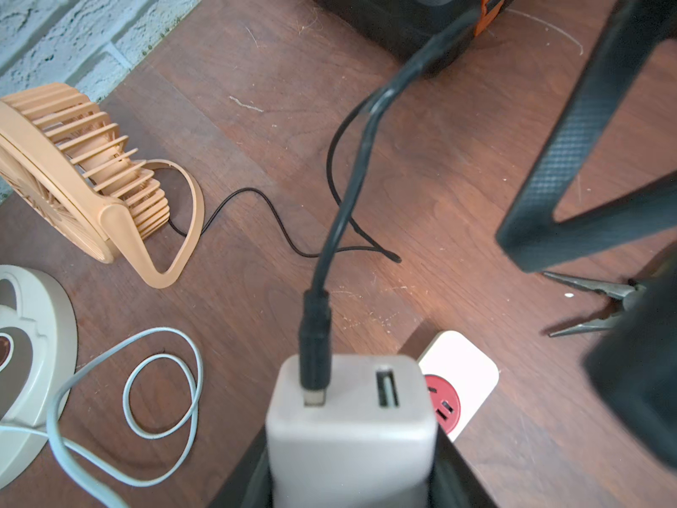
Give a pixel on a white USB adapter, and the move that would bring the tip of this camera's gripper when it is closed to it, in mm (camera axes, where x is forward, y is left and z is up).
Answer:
(350, 423), offset (-30, 2, 17)

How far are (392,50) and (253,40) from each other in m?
0.19

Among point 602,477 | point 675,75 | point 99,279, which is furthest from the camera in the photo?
point 99,279

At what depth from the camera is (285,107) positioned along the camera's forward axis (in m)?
0.32

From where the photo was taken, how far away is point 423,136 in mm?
271

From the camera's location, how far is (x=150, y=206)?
0.25 m

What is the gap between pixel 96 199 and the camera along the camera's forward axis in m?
0.21

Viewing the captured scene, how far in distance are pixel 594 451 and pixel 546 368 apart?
5.4 cm

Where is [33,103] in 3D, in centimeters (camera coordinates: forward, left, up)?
(21.0, 21.0, 9.7)

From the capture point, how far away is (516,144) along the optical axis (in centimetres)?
24.7

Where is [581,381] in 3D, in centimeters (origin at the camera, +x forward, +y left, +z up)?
(19.3, -17.5, -8.6)

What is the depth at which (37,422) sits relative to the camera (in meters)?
0.27

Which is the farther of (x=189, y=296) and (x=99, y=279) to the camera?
(x=99, y=279)

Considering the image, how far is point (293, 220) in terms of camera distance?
28.2 centimetres

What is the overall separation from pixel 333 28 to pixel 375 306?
11.82 inches

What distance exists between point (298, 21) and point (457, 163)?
0.26 m

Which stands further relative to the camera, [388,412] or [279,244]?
[279,244]

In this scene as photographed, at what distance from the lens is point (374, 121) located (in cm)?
7.4
